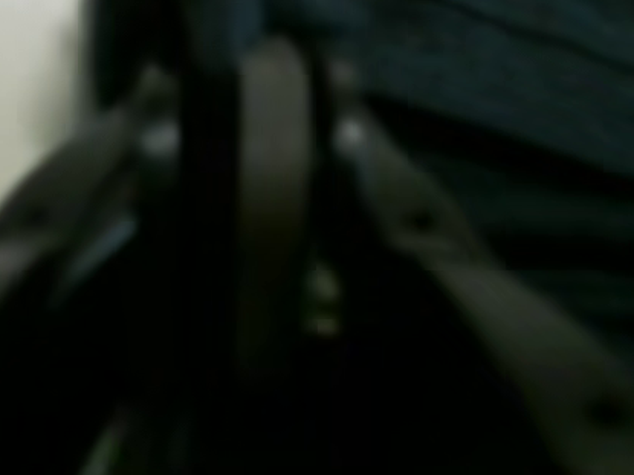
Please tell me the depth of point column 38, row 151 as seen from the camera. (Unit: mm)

116

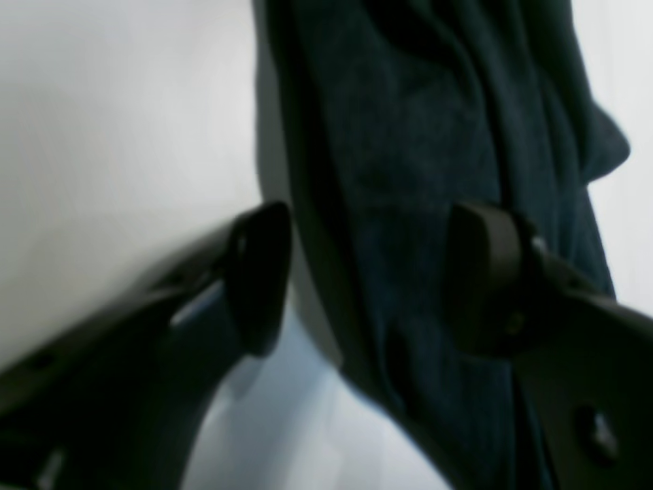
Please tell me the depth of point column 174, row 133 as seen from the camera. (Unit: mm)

96

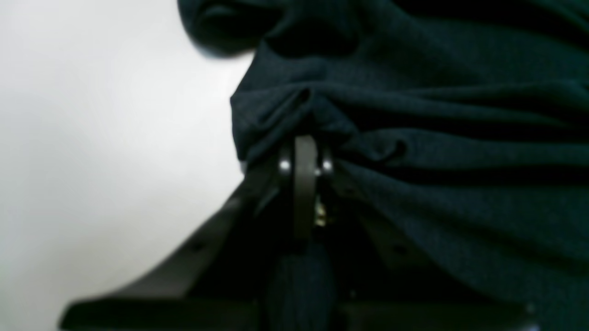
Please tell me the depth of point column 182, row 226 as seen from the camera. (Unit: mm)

105

